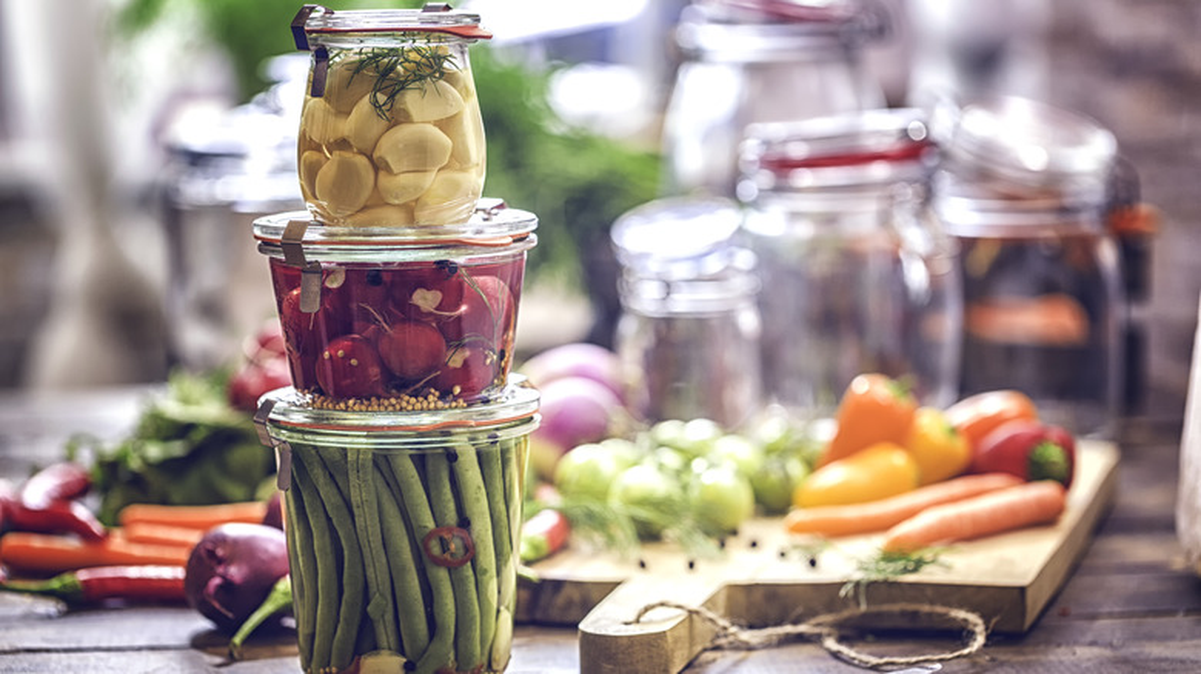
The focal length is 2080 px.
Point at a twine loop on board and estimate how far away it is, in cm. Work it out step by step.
Pixel: (830, 633)
Opposite edges: (633, 620), (984, 636)
Size in the image = sqrt((984 - 633)^2 + (636 - 620)^2) = 351 px
True size ≈ 15.3 cm
Depth = focal length * true size / size in the image = 2080 * 15.3 / 351 = 90.7 cm
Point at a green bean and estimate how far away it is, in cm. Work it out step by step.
Pixel: (479, 536)
Opposite edges: (465, 443), (487, 651)
Size in the image = sqrt((487 - 465)^2 + (651 - 443)^2) = 209 px
True size ≈ 8.3 cm
Depth = focal length * true size / size in the image = 2080 * 8.3 / 209 = 82.6 cm
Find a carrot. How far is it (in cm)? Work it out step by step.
Pixel: (892, 507)
Opposite edges: (787, 528), (1018, 479)
Size in the image = sqrt((1018 - 787)^2 + (528 - 479)^2) = 236 px
True size ≈ 11.6 cm
Depth = focal length * true size / size in the image = 2080 * 11.6 / 236 = 102.2 cm
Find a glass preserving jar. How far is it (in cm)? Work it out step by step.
Pixel: (1035, 257)
Opposite edges: (1007, 97), (1072, 430)
Size in the image = sqrt((1072 - 1007)^2 + (430 - 97)^2) = 339 px
True size ≈ 19.6 cm
Depth = focal length * true size / size in the image = 2080 * 19.6 / 339 = 120.3 cm
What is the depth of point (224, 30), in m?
1.594
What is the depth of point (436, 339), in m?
0.815
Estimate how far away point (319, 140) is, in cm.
80.6
